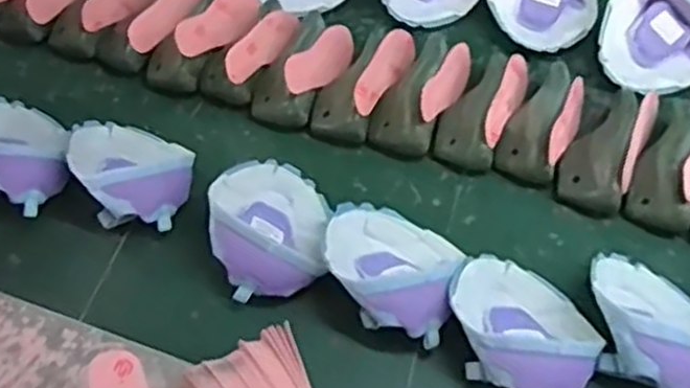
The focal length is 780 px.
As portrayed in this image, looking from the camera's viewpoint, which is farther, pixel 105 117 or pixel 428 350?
pixel 105 117

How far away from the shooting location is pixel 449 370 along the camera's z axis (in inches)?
28.85

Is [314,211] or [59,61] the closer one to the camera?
[314,211]

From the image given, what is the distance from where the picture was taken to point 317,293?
0.77m

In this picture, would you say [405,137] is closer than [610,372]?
No

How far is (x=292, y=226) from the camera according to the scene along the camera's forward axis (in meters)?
0.80

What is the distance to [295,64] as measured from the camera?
843 mm

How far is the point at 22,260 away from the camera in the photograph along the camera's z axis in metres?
0.77

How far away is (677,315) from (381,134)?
0.33 m

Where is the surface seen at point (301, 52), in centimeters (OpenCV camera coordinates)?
(-4.9, -15.7, 86.0)

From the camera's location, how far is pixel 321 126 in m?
0.86

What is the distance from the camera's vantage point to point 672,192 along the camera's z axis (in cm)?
82.3

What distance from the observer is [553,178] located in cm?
84.7

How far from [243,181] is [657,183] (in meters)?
0.42

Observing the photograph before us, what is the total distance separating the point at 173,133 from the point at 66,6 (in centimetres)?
22.7

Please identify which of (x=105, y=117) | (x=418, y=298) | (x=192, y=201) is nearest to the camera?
(x=418, y=298)

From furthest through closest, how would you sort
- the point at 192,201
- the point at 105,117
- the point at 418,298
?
the point at 105,117 → the point at 192,201 → the point at 418,298

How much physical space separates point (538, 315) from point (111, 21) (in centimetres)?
57.6

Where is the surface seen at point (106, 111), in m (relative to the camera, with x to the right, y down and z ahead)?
(-0.277, -0.096, 0.880)

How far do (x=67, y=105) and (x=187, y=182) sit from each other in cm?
20.8

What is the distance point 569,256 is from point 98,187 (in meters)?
0.47

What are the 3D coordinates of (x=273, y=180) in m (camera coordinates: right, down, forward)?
(-0.075, -0.014, 0.807)

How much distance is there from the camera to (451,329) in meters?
0.73
